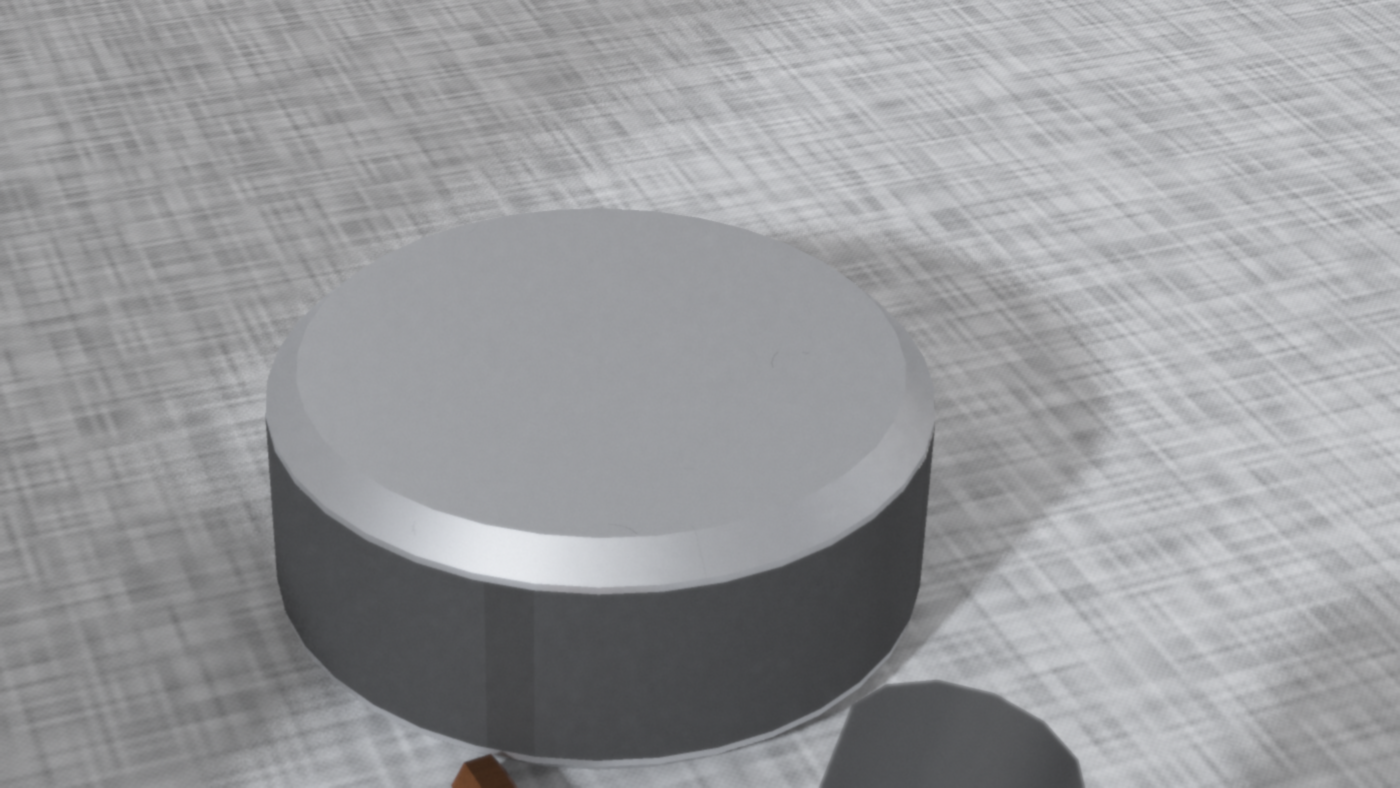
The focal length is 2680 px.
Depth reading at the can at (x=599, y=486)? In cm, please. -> About 31.6 cm.
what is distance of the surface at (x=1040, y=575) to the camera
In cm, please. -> About 36.2 cm.
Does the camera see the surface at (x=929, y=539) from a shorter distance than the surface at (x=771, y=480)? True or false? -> False.
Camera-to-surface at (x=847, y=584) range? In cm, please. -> About 32.2 cm.
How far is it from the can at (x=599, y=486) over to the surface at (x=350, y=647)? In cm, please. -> About 3.8 cm.
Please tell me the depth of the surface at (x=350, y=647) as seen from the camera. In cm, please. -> About 32.6 cm.
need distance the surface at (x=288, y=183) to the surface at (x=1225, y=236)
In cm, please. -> About 15.5 cm.
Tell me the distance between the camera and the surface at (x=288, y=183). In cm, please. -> About 44.7 cm.
